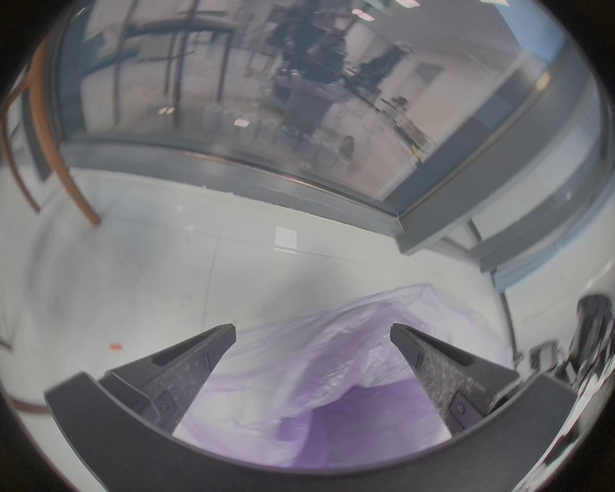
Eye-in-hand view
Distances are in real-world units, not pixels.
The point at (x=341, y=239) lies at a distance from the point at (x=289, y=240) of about 190 mm.
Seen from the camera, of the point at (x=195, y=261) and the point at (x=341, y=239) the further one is the point at (x=341, y=239).
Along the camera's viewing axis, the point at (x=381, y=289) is 513 mm out.
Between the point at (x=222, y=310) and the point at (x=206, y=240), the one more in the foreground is the point at (x=222, y=310).
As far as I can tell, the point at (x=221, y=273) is 326 mm from the camera.
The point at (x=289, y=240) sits 449 mm from the camera.
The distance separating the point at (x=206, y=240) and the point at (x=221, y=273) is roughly 87 mm.
